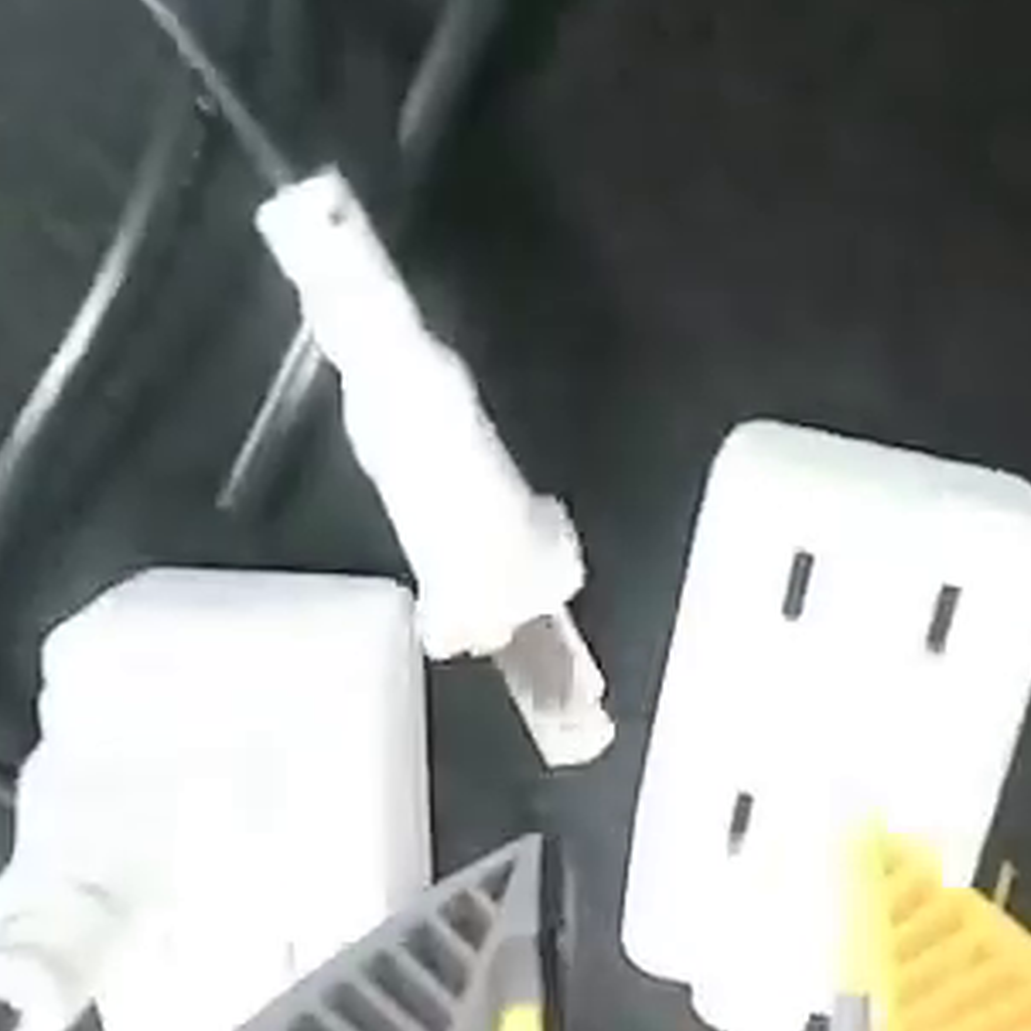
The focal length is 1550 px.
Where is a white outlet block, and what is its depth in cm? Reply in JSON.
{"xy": [868, 602], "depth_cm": 13.5}
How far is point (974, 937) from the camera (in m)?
0.117
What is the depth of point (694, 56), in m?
0.138
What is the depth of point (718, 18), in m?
0.137
